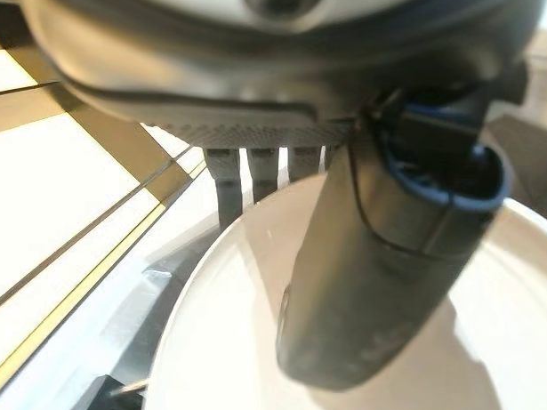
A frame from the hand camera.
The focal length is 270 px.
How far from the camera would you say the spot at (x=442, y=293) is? About 5.8 cm
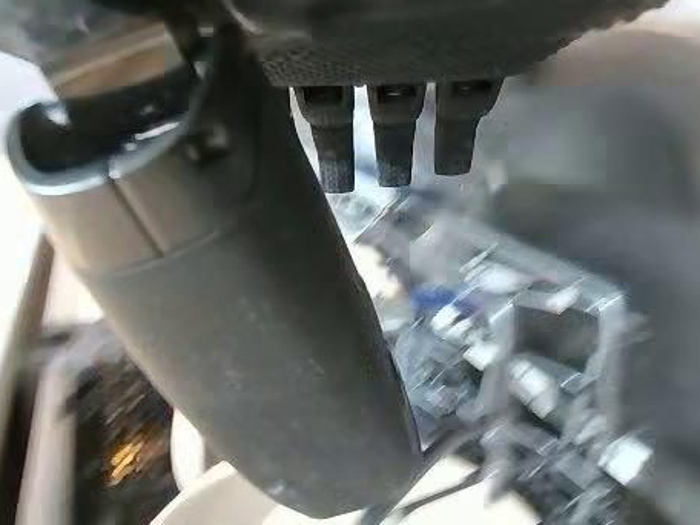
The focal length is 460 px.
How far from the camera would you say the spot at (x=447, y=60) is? About 6.4 cm
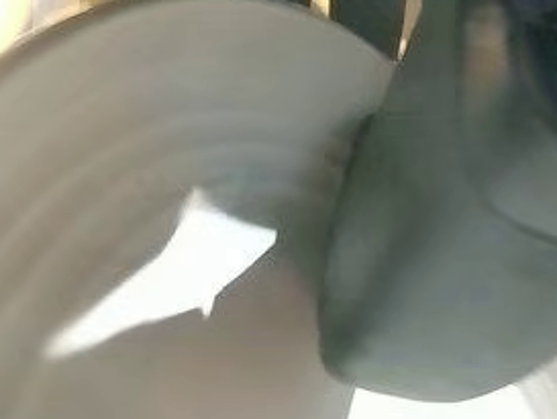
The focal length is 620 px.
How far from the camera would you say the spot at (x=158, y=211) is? About 8.6 cm
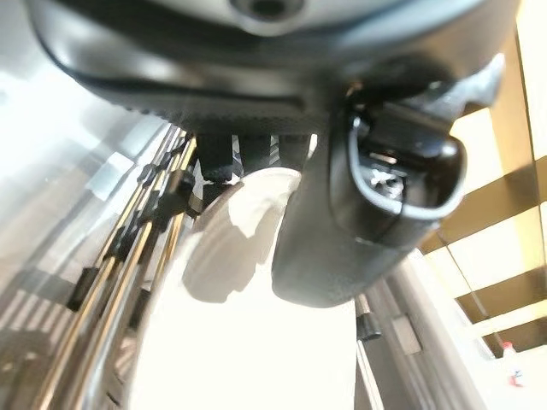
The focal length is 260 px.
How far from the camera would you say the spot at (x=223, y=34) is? About 4.6 cm
